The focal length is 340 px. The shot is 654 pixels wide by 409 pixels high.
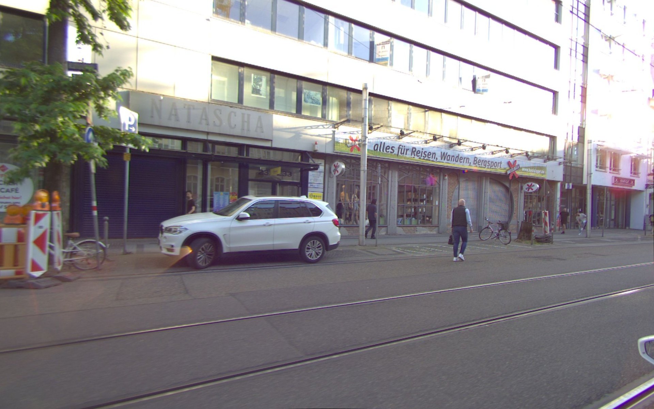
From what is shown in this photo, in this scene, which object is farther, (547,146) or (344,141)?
(547,146)

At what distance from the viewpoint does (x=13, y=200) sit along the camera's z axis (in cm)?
1023

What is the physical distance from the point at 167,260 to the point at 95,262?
57.5 inches

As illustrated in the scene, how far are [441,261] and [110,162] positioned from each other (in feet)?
36.6

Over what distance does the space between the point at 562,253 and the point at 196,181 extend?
529 inches

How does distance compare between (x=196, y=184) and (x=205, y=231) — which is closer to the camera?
(x=205, y=231)

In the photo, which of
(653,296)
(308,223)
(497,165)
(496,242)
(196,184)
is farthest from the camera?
(497,165)

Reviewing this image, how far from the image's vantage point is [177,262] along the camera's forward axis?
8046mm

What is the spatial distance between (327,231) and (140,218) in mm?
7182

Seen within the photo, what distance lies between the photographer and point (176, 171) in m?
12.5

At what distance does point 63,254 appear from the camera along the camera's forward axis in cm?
697

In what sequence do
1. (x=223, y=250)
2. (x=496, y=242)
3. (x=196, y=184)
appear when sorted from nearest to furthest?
(x=223, y=250) < (x=196, y=184) < (x=496, y=242)

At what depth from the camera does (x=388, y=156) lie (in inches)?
659

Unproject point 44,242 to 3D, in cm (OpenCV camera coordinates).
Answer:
(-511, 61, 601)

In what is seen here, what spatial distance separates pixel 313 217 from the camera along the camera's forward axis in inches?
365

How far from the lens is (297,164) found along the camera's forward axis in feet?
46.6

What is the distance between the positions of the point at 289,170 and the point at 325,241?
6.78 metres

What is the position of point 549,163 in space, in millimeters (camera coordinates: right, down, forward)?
(15681, -2947, 23864)

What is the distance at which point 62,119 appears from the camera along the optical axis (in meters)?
6.35

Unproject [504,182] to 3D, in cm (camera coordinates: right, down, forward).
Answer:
(1169, -156, 2236)

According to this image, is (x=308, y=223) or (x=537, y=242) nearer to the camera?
(x=308, y=223)

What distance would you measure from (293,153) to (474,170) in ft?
39.0

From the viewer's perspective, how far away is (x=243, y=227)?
325 inches
